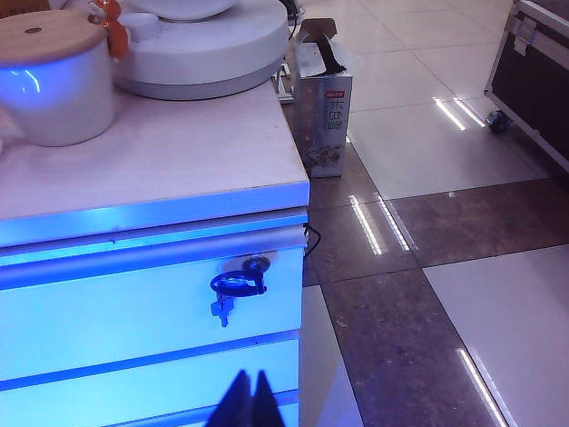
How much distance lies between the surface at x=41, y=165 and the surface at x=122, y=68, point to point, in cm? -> Estimated: 11.8 cm.
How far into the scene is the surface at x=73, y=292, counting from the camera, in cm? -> Somewhere near 34.1 cm.
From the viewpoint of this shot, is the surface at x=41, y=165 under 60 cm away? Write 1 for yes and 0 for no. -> 1
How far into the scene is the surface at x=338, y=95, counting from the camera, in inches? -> I'd say 51.3 in.
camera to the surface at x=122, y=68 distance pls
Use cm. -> It's about 38.2 cm away.
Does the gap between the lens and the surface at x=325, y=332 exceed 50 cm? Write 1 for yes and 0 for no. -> 1
